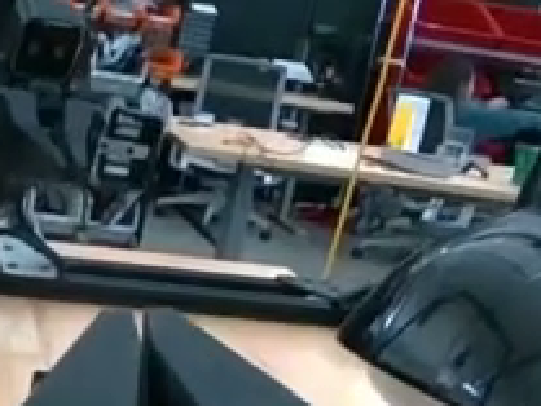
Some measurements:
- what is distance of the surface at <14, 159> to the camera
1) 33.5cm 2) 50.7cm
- 2) 50.7cm
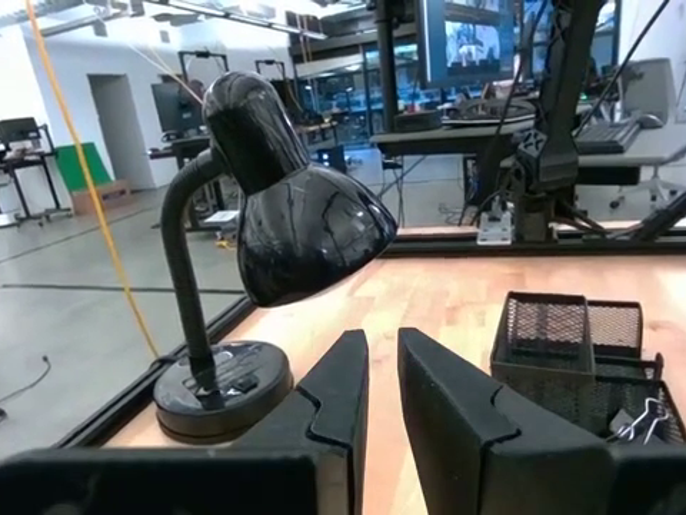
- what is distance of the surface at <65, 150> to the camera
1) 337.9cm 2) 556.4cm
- 2) 556.4cm
